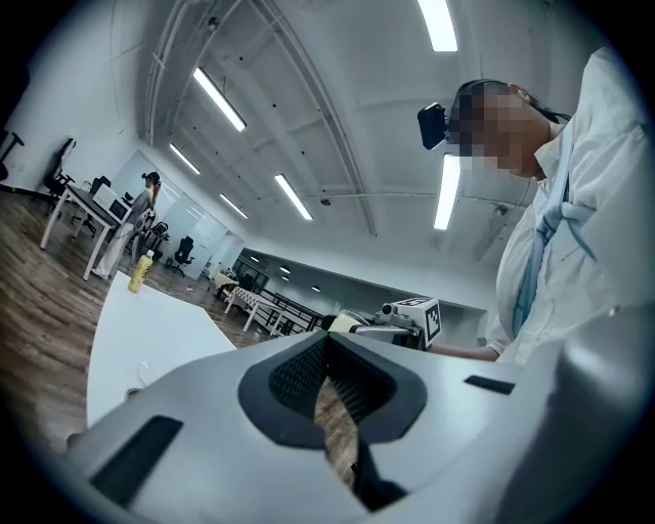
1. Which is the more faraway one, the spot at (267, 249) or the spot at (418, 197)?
The spot at (267, 249)
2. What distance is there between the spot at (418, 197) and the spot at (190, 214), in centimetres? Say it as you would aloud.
Five hundred ninety-four centimetres
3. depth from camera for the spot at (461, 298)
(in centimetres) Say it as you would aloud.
Two hundred twenty-nine centimetres
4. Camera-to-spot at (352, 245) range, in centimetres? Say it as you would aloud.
Three hundred seventy-four centimetres
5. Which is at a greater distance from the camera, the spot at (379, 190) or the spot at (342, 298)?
The spot at (342, 298)
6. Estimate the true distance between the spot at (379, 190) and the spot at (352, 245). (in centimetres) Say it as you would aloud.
One hundred fifty-four centimetres
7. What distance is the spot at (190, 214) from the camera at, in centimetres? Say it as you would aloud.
Three hundred seventy-five centimetres
